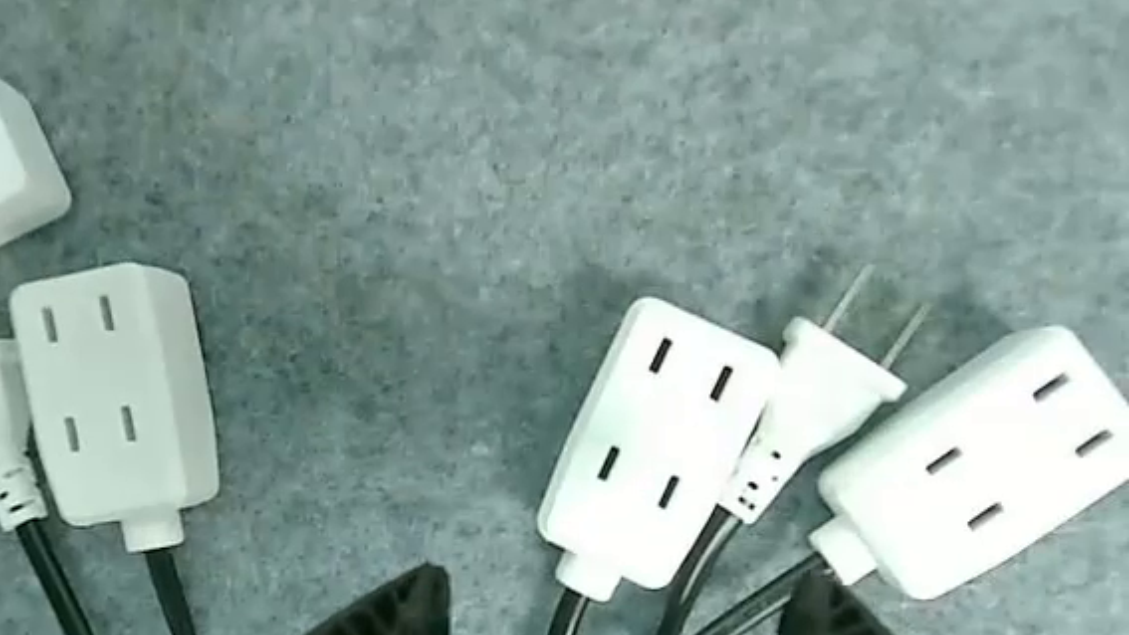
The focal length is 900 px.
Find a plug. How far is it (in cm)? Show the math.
Pixel: (676, 401)
Edges: (582, 591), (712, 325)
Size in the image = sqrt((712 - 582)^2 + (591 - 325)^2) = 296 px
True size ≈ 5.5 cm
Depth = focal length * true size / size in the image = 900 * 5.5 / 296 = 16.7 cm
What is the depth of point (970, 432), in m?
0.157
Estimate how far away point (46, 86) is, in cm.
18.9
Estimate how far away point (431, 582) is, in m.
0.118
